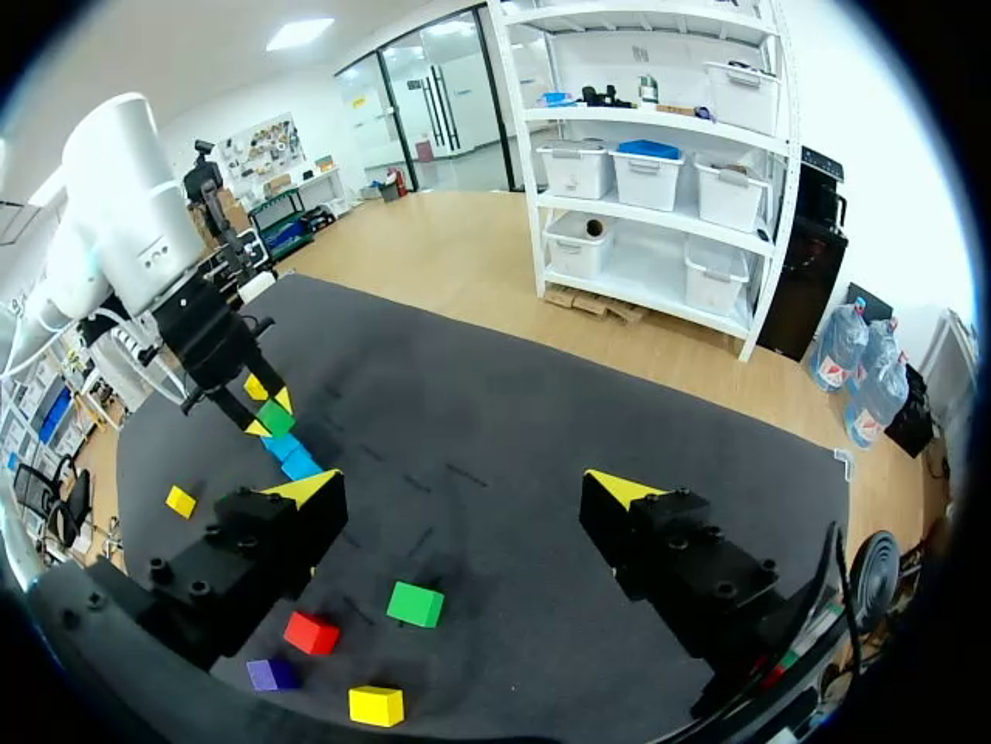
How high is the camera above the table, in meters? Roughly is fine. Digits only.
0.27
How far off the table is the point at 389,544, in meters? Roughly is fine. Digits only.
0.00
